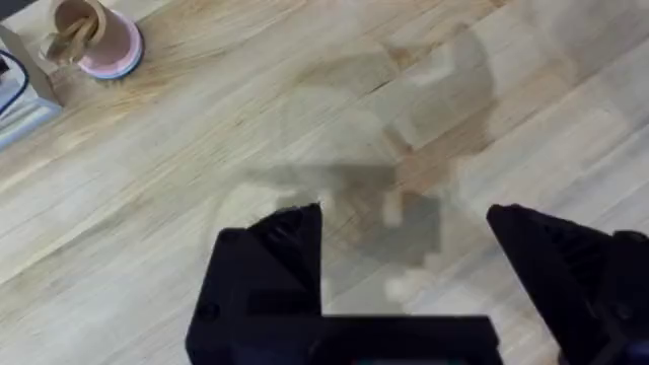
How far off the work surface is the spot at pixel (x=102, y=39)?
6.1 cm.
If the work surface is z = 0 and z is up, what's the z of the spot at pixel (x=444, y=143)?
0.0 cm.
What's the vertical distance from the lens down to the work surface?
44.3 cm.
